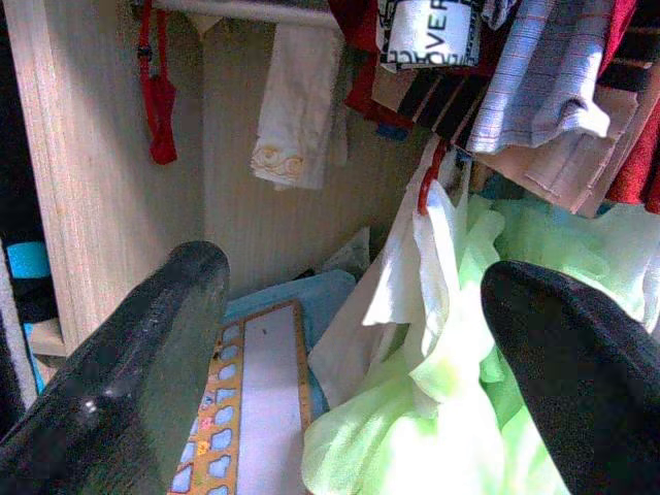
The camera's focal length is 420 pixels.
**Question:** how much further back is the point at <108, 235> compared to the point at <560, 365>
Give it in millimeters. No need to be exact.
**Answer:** 353 mm.

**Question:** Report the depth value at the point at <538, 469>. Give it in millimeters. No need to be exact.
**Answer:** 403 mm.

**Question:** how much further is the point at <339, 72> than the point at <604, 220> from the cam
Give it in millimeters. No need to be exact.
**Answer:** 86 mm.

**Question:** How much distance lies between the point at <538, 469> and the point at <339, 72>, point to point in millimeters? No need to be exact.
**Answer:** 463 mm.

